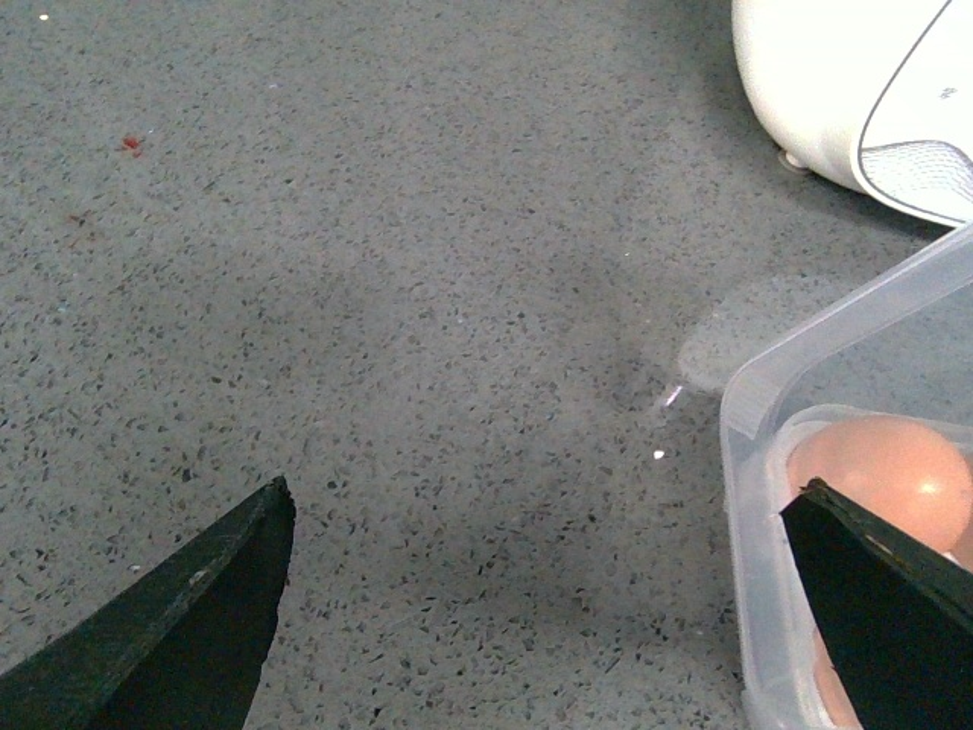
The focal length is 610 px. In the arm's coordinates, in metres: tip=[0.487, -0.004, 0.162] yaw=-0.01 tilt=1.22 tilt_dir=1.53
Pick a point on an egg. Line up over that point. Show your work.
Egg: pixel (893, 464)
Where the gripper would land: (484, 653)
Offset right in the picture ≈ 0.094 m
Offset up in the picture ≈ 0.030 m
Picture right, in the arm's axes = (cos(yaw), sin(yaw)) = (cos(-0.01), sin(-0.01)) = (1.000, -0.010)
Picture up, in the arm's axes = (-sin(yaw), cos(yaw)) = (0.010, 1.000)
Move = offset right × picture right + offset up × picture up = 0.094 × (1.000, -0.010) + 0.030 × (0.010, 1.000) = (0.094, 0.029) m
Target = tip + move = (0.487, -0.004) + (0.094, 0.029) = (0.581, 0.025) m
Distance to move = √(0.094² + 0.029²) = 0.098 m
Lined up already (within 0.02 m)? 0.098 ≥ 0.02, so no
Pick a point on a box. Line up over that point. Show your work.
Box: pixel (890, 350)
Where the gripper would land: (484, 653)
Offset right in the picture ≈ 0.168 m
Offset up in the picture ≈ 0.121 m
Picture right, in the arm's axes = (cos(yaw), sin(yaw)) = (cos(-0.01), sin(-0.01)) = (1.000, -0.010)
Picture up, in the arm's axes = (-sin(yaw), cos(yaw)) = (0.010, 1.000)
Move = offset right × picture right + offset up × picture up = 0.168 × (1.000, -0.010) + 0.121 × (0.010, 1.000) = (0.169, 0.119) m
Target = tip + move = (0.487, -0.004) + (0.169, 0.119) = (0.656, 0.115) m
Distance to move = √(0.169² + 0.119²) = 0.207 m
Lined up already (within 0.02 m)? 0.207 ≥ 0.02, so no
